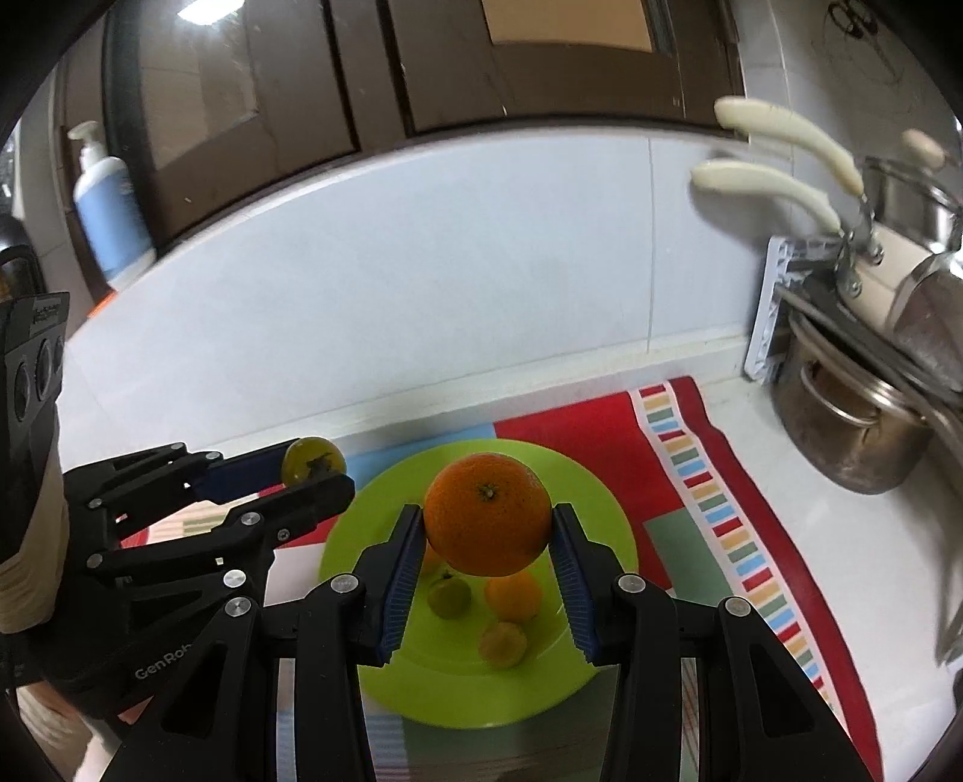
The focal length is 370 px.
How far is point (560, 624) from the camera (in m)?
0.20
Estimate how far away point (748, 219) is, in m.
0.25
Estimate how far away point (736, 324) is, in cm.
32.0
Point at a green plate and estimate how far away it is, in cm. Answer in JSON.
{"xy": [436, 680], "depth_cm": 17.7}
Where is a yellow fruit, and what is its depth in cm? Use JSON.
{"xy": [513, 595], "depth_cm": 19.4}
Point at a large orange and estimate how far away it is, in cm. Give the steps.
Pixel: (486, 506)
Opposite edges: (424, 514), (551, 514)
Size in pixels = 551 - 424 = 127 px
Actual size ≈ 3.9 cm
Depth = focal length × actual size / size in pixels = 370 × 3.9 / 127 = 11.4 cm
